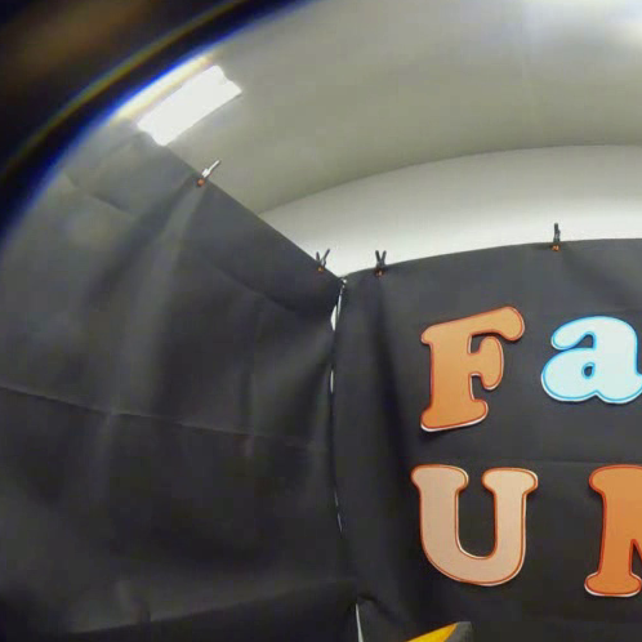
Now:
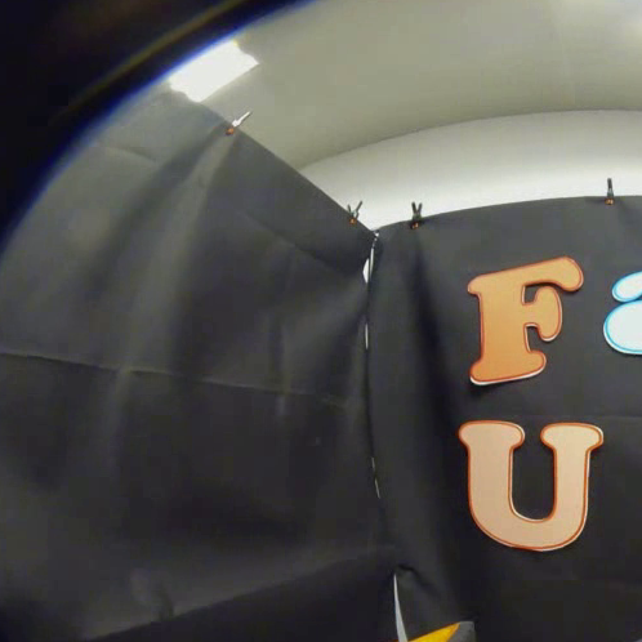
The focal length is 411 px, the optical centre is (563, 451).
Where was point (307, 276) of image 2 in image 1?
[275, 325]
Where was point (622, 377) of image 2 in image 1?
[557, 423]
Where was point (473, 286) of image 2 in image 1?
[426, 336]
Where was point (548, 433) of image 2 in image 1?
[489, 478]
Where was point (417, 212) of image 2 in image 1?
[380, 259]
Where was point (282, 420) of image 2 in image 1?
[251, 461]
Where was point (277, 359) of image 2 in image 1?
[247, 404]
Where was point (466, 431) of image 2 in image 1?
[417, 474]
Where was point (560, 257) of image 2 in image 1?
[504, 306]
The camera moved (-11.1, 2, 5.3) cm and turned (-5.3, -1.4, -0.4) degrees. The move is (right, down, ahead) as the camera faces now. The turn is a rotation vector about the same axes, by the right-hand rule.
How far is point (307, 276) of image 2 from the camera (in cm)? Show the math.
In image 1: (275, 325)
Lens distortion: too large to triangulate
Estimated depth ≈ 73.6 cm
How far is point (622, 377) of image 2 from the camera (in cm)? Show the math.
In image 1: (557, 423)
Lens distortion: too large to triangulate
Estimated depth ≈ 82.1 cm
